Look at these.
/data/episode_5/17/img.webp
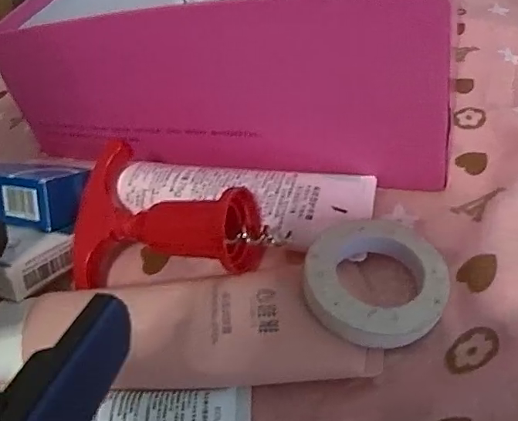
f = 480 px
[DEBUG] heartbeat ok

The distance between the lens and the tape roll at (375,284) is 193 mm.
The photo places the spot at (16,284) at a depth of 200 mm.
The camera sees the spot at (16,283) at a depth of 200 mm.
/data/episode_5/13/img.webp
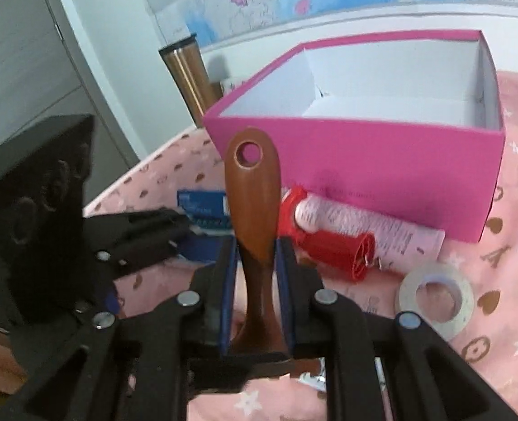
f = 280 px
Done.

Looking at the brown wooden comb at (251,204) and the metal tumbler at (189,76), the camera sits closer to the brown wooden comb.
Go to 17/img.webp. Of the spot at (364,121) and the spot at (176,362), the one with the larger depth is the spot at (364,121).
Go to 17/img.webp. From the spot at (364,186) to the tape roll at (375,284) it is 54 mm.
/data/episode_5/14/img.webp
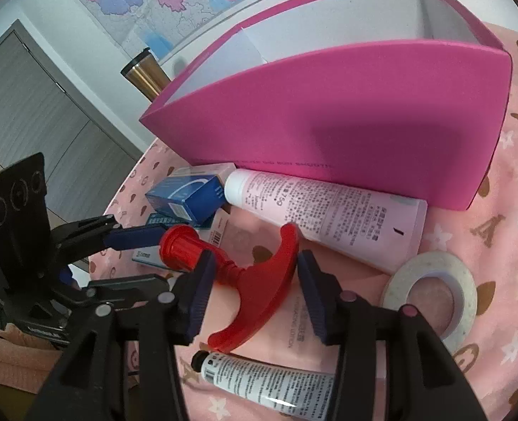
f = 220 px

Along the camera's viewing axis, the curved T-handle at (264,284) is 105 mm out.
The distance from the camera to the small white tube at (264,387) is 89 mm.
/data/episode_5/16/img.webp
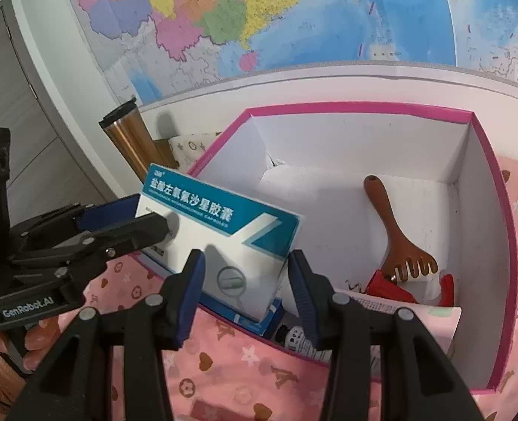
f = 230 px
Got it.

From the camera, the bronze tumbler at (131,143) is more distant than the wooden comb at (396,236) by 170 mm.
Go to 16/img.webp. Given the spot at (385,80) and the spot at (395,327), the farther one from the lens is the spot at (385,80).
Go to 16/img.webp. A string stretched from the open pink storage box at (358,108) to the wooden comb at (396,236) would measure 142 mm.
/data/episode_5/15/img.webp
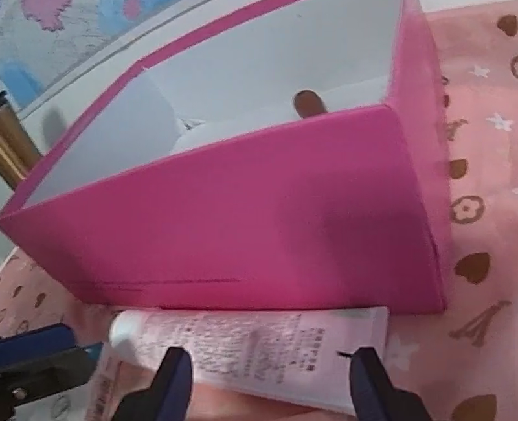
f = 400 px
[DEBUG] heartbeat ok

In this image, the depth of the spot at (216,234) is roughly 169 mm.
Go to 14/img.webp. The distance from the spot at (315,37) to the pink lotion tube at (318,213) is 277 mm.
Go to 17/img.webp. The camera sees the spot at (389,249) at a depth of 199 mm.
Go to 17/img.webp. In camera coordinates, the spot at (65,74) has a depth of 260 mm.
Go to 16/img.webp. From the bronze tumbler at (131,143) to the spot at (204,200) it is 338 mm.
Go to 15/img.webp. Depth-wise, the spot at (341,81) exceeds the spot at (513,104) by 109 mm.
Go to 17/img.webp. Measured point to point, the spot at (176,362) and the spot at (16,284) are 88 mm apart.
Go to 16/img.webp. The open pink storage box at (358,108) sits 219 mm from the camera.
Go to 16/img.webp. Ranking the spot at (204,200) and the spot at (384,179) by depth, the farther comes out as the spot at (384,179).
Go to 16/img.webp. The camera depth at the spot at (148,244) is 124 mm.
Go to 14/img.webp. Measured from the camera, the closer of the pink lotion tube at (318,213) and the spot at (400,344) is the spot at (400,344).
